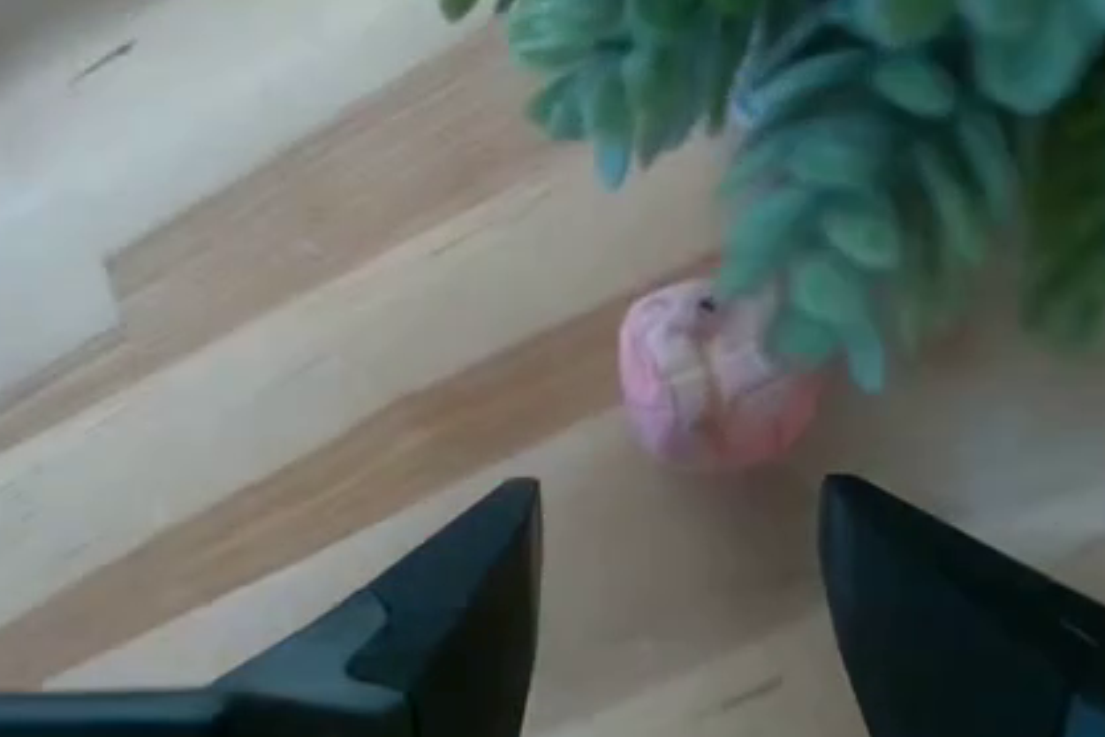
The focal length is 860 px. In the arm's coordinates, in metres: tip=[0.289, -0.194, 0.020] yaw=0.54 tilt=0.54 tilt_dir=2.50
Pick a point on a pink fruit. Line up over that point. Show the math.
Pink fruit: at (714, 375)
Going straight down, the gripper lands at: (718, 504)
Error right in the image ~ 0.001 m
Error up in the image ~ 0.018 m
Image right, in the arm's axes = (cos(yaw), sin(yaw)) = (cos(0.54), sin(0.54)) = (0.858, 0.514)
Image up, in the arm's axes = (-sin(yaw), cos(yaw)) = (-0.514, 0.858)
Move = error right * image right + error up * image up = 0.001 * (0.858, 0.514) + 0.018 * (-0.514, 0.858) = (-0.008, 0.016) m
Goal = tip + move = (0.289, -0.194) + (-0.008, 0.016) = (0.281, -0.178) m
Distance to move = sqrt((-0.008)**2 + 0.016**2) = 0.018 m
Lined up to begin with (within 0.02 m)? 0.018 < 0.02, so yes
